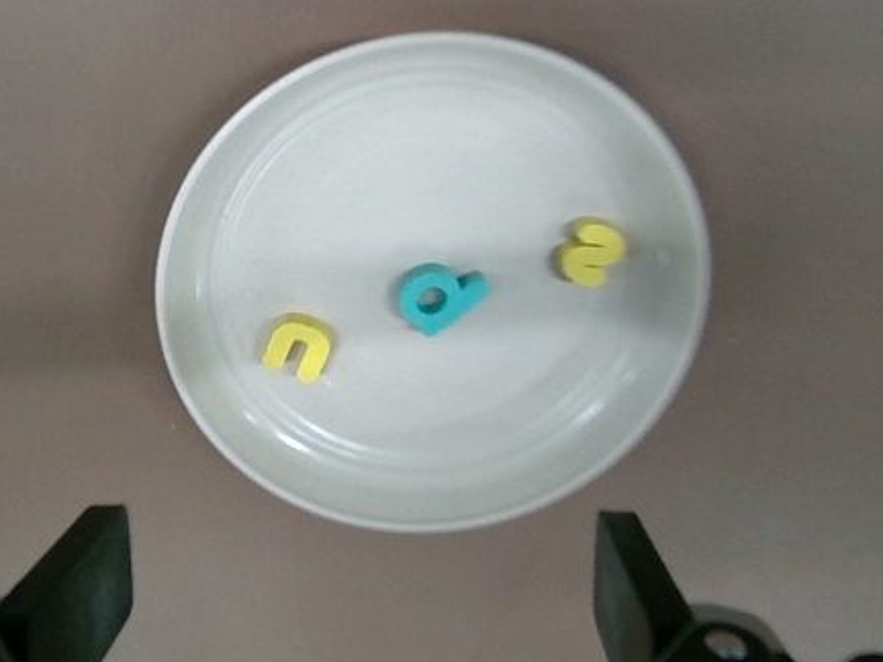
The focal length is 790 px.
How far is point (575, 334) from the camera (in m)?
0.32
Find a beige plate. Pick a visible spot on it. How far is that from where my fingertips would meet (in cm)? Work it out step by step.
Where the fingertips would meet: at (369, 528), depth ≈ 16.4 cm
Beige plate: at (236, 193), depth ≈ 28.1 cm
Forward = object depth - fingertip depth = 28.1 - 16.4 = 11.7 cm
Right of the fingertips ≈ -5.5 cm
Down from the fingertips ≈ -7.6 cm
Total distance = √(forward² + right² + down²) = √(11.7² + (-5.5)² + (-7.6)²) = 15.0 cm
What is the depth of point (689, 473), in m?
0.35
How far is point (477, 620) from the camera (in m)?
0.38
